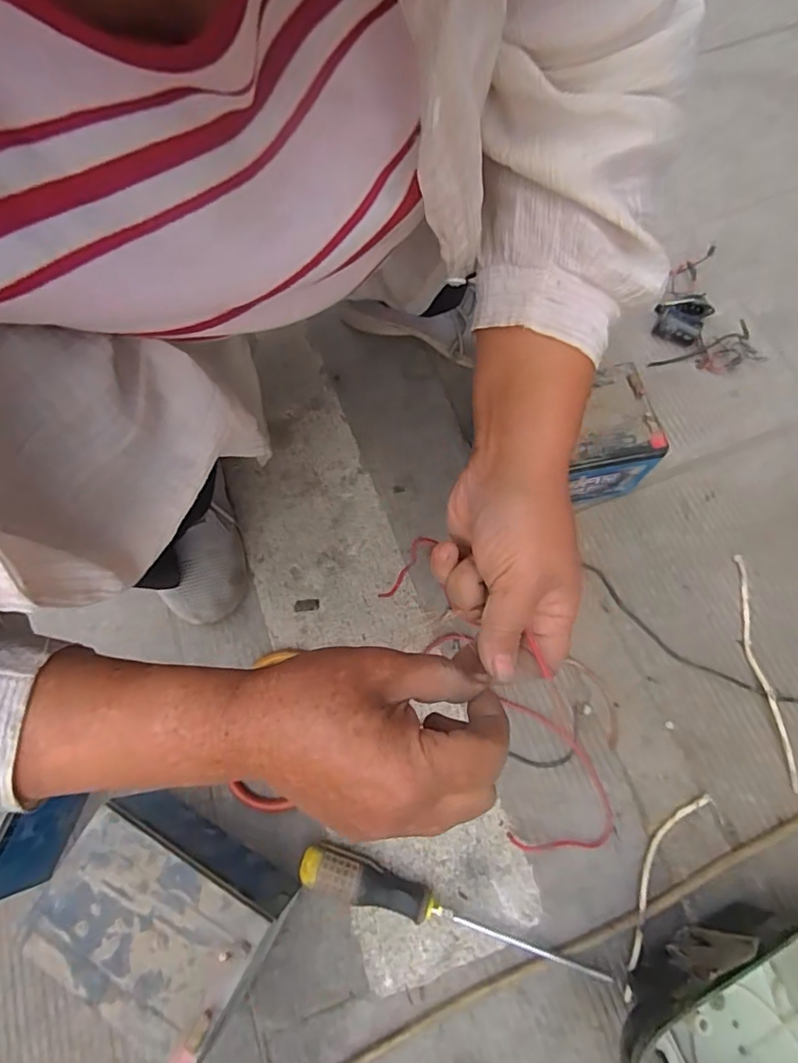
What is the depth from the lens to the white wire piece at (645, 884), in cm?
43.5
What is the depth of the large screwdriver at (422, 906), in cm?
42.6
